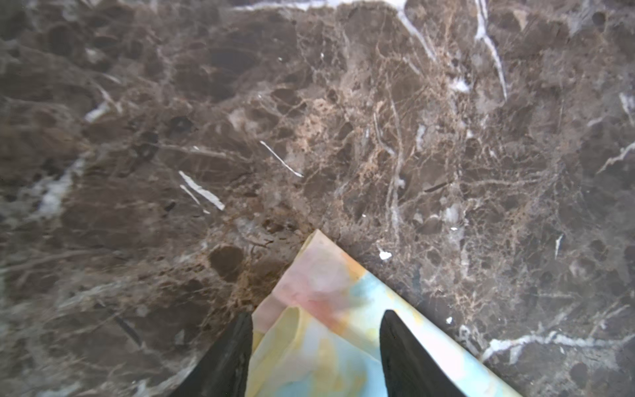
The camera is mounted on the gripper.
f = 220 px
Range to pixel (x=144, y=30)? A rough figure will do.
11 cm

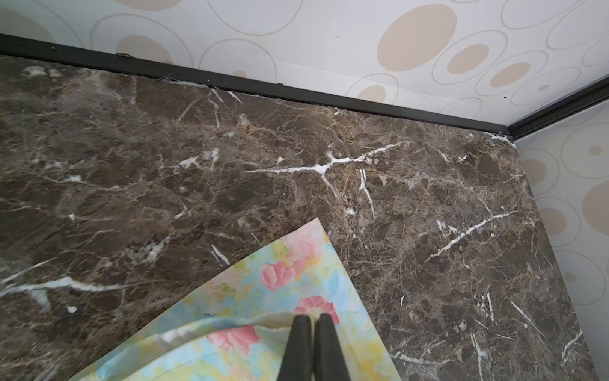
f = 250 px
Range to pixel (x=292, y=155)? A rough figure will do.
33 cm

